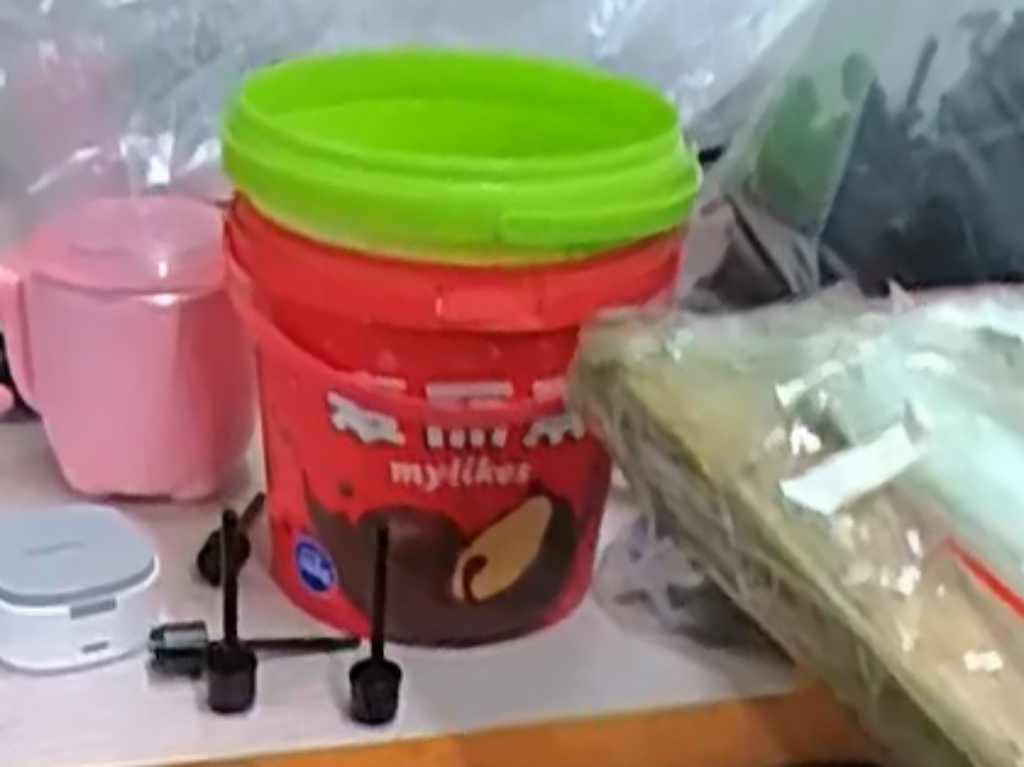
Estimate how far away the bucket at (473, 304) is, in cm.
48.8
